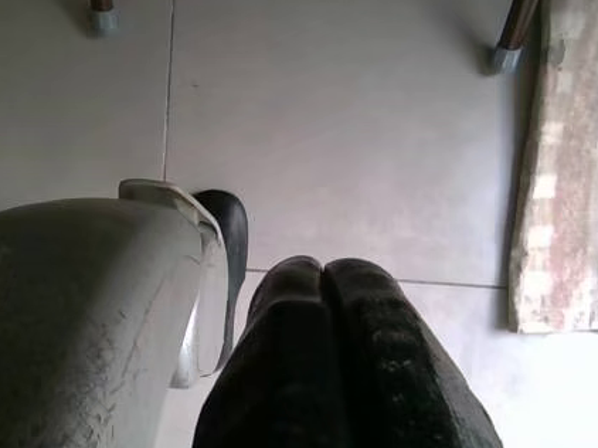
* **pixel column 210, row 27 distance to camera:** 603 millimetres
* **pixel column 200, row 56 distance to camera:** 604 millimetres
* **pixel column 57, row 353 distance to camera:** 102 millimetres
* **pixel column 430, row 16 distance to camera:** 618 millimetres
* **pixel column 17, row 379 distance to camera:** 93 millimetres
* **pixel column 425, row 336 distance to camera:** 70 millimetres
